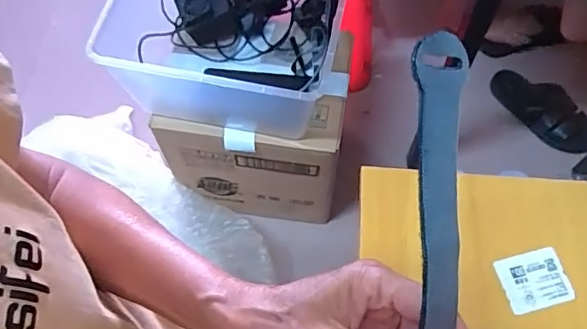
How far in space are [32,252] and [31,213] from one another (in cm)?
2.5

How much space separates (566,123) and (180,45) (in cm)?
80.6

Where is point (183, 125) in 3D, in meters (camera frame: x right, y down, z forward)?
(-0.159, -0.056, 0.766)

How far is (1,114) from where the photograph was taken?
312mm

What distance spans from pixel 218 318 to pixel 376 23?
116.3cm

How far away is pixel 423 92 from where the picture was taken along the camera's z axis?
21.7 centimetres

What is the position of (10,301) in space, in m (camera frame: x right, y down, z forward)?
(-0.126, 0.062, 0.233)

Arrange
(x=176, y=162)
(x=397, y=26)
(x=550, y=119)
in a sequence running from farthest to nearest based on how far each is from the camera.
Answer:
(x=397, y=26), (x=550, y=119), (x=176, y=162)

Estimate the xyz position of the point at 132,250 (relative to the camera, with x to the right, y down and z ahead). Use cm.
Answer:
(-9.7, 5.3, 31.4)

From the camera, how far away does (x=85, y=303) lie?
0.28 meters

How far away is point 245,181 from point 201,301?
62.4 centimetres

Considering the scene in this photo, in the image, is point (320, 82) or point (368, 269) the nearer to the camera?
point (368, 269)

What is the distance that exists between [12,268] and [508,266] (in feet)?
1.24

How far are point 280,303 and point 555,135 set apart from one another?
1019mm

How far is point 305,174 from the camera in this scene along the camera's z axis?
83.1 centimetres

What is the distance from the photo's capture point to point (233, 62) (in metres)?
0.82

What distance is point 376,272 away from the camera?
0.25 m

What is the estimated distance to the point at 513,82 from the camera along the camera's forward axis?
1136 millimetres

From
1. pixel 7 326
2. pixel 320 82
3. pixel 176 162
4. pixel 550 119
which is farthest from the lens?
pixel 550 119

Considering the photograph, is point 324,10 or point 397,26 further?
point 397,26

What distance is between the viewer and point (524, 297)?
42.4cm

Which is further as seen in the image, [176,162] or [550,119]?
[550,119]

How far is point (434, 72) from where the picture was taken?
21.7 cm
